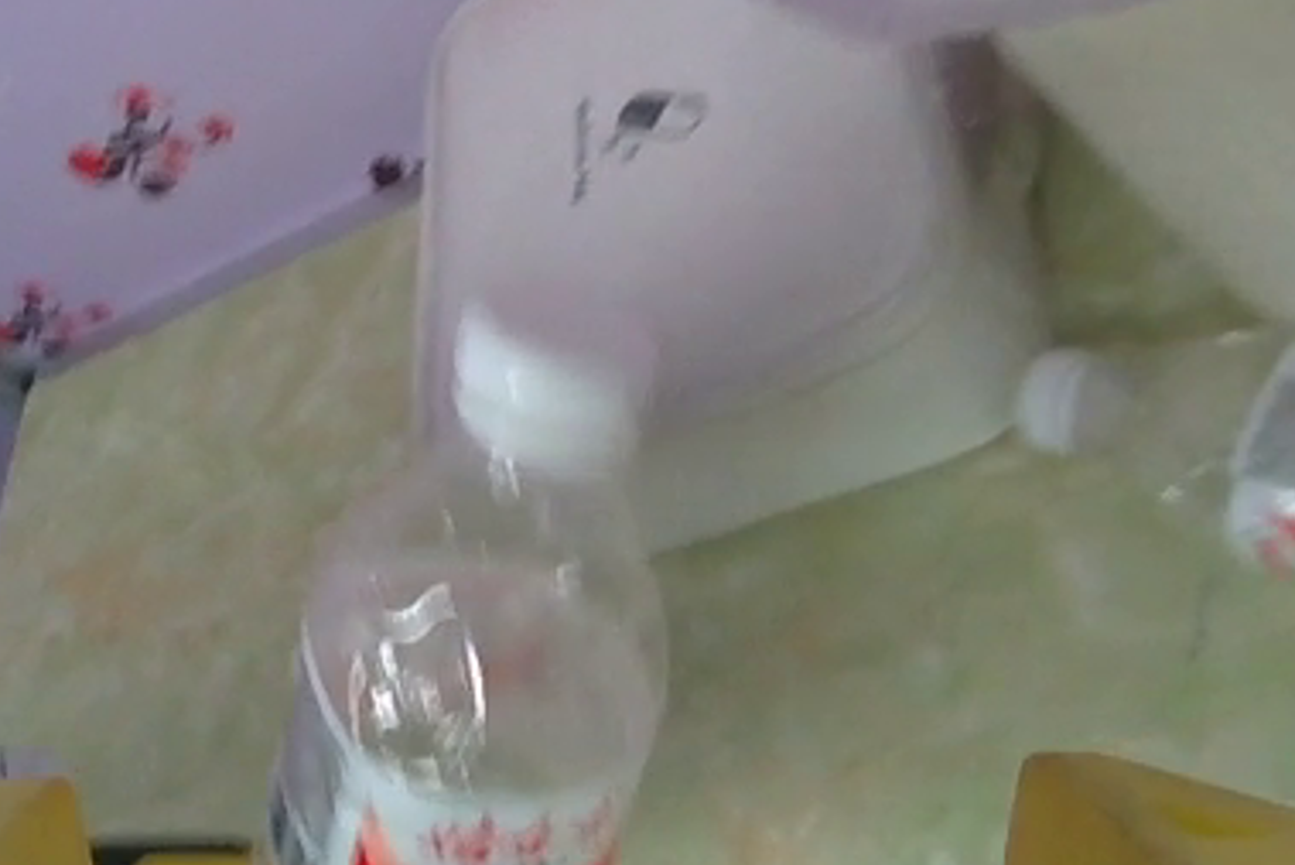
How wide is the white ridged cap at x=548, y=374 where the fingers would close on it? 3.1cm
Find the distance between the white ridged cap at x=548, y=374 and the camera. 21.1cm
